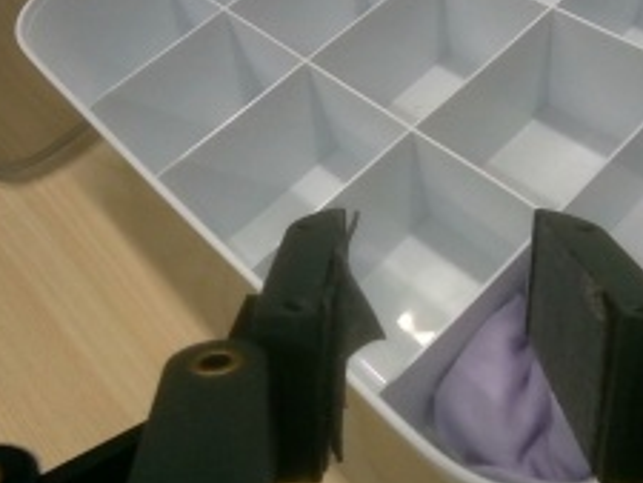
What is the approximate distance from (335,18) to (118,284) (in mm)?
175

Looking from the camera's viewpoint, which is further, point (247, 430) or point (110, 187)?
point (110, 187)

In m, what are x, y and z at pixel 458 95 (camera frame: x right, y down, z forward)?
(0.052, -0.055, 0.229)

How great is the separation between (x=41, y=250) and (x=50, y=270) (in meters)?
0.015

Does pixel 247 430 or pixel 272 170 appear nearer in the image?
pixel 247 430

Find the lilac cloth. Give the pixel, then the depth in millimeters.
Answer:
(495, 404), 173 millimeters

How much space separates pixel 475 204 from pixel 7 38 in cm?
35.3

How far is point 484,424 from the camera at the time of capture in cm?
17.3

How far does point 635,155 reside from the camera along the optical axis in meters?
0.209

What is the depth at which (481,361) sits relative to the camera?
7.14 inches

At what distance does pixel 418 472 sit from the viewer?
21.4 cm

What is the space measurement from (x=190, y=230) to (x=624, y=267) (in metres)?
0.243

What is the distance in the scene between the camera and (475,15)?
0.897 feet

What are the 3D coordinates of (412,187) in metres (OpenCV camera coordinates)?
(0.036, -0.021, 0.242)

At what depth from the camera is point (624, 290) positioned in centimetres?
7.1

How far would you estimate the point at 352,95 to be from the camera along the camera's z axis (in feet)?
0.786

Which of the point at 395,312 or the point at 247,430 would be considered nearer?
the point at 247,430

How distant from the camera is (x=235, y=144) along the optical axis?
0.255m
